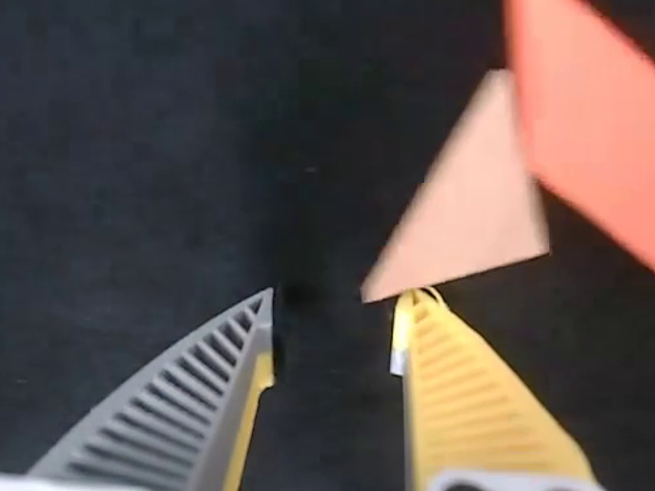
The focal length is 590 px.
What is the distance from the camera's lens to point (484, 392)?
0.097m

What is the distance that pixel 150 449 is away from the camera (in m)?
0.085

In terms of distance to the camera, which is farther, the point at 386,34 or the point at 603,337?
the point at 603,337

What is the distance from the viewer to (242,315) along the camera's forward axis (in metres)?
0.117

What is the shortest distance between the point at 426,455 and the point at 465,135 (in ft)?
0.182

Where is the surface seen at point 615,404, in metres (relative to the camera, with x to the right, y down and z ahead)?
(0.061, 0.034, 0.131)

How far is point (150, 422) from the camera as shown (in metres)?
0.089

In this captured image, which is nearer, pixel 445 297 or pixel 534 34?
pixel 534 34

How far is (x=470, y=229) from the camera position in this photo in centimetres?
11.5

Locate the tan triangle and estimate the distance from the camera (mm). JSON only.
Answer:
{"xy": [462, 217], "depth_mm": 114}

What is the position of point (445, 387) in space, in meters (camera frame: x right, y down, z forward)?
(0.019, 0.023, 0.098)

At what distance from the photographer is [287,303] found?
120mm

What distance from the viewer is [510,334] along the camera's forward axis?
124mm

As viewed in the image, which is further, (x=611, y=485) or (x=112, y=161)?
(x=611, y=485)

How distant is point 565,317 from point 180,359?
0.076 metres

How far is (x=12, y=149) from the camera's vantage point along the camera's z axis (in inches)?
4.18

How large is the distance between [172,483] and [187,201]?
0.051 m

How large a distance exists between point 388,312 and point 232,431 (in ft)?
0.132

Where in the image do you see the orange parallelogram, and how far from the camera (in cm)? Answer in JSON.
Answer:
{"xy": [613, 148], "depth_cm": 10.6}
